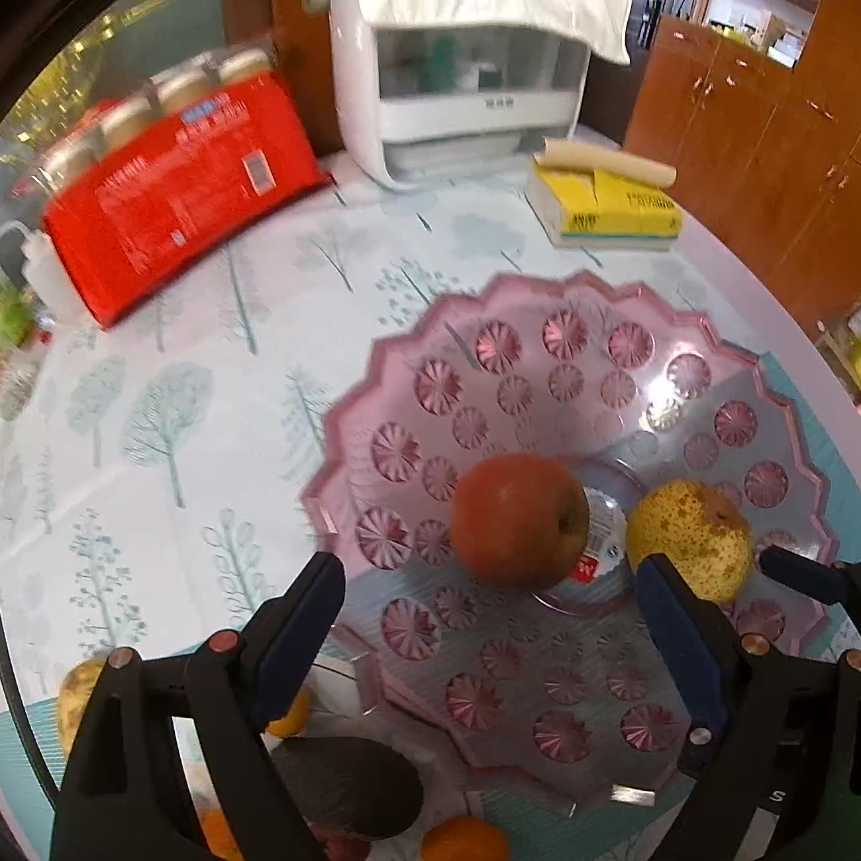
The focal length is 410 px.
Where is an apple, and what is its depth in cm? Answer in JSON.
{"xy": [518, 509], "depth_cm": 16.9}
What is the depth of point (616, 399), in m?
0.247
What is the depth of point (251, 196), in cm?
29.4
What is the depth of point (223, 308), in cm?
28.2
